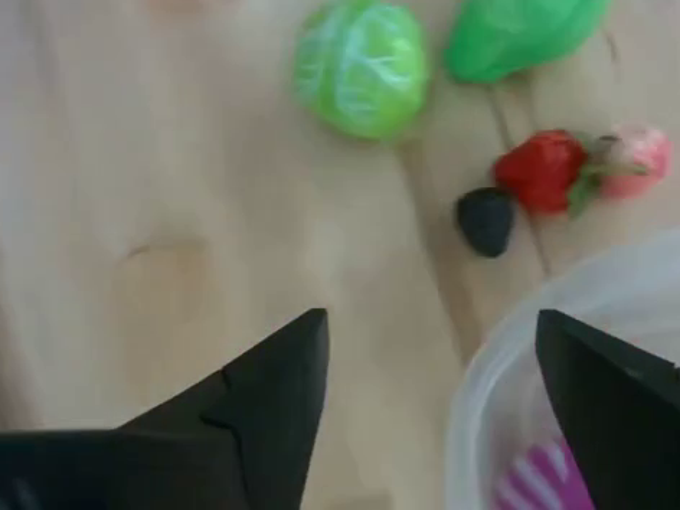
(1) Would the strawberry near x=536, y=170 make it through a 0.014 m-wide passage? Format: JSON
Solution: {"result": false}
(2) How far from the camera would you say the green ball near x=360, y=55 is in metres? Round it. Format: JSON
Solution: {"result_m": 0.16}
(3) In this image, is the small dark berry near x=484, y=215 narrower than 0.0085 m? Format: JSON
Solution: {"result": false}
(4) Tell me how far it is between the strawberry near x=536, y=170 and the green ball near x=360, y=55. (in metres) Round it. Format: JSON
Solution: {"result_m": 0.07}
